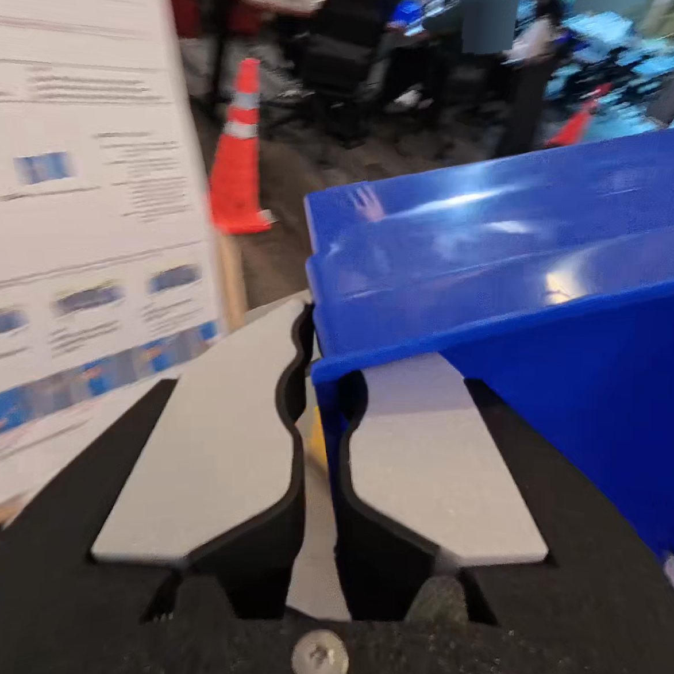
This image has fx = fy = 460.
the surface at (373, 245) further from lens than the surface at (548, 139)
Nope

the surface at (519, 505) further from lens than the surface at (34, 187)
Nope

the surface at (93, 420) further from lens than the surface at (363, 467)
Yep

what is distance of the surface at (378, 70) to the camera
451.7 cm

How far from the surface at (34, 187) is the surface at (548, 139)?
533.5 cm

